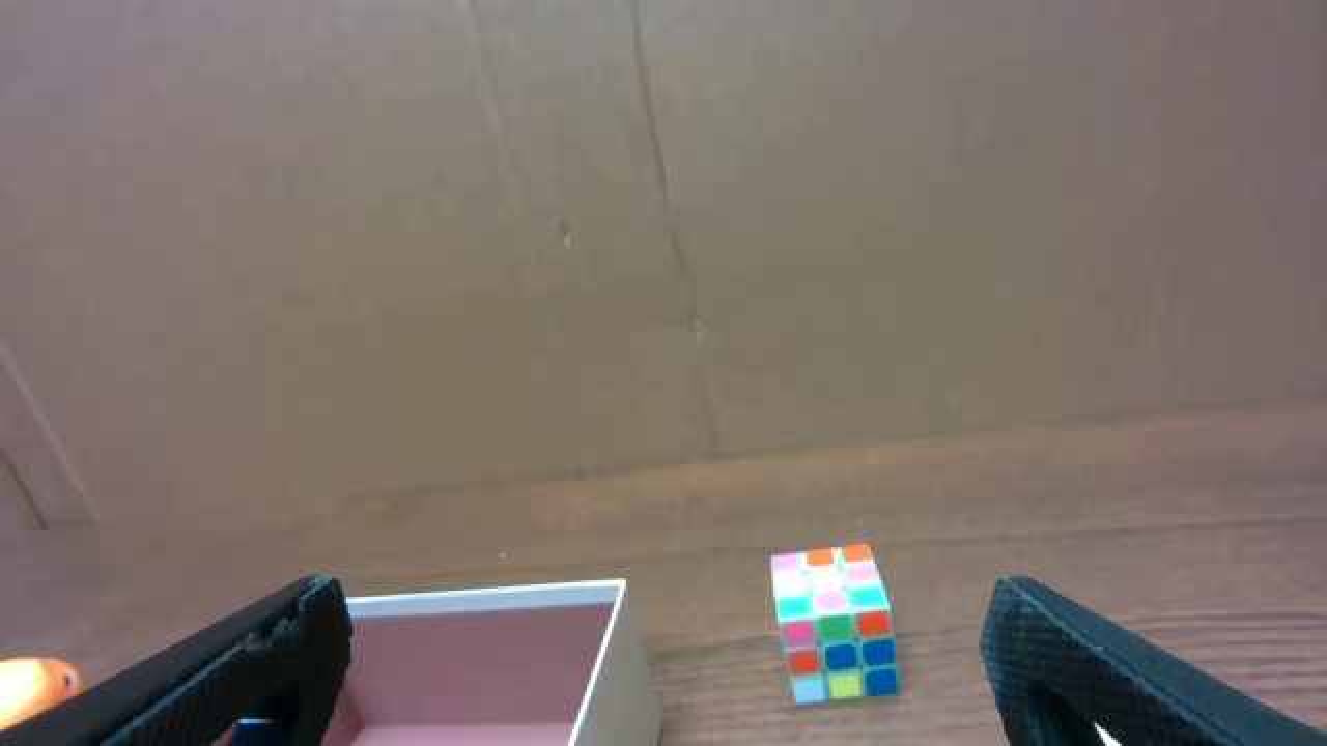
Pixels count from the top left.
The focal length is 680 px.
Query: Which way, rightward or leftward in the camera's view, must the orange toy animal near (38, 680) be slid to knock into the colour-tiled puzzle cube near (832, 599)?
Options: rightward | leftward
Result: rightward
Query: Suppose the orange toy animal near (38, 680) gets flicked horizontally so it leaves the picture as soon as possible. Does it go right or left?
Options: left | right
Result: left
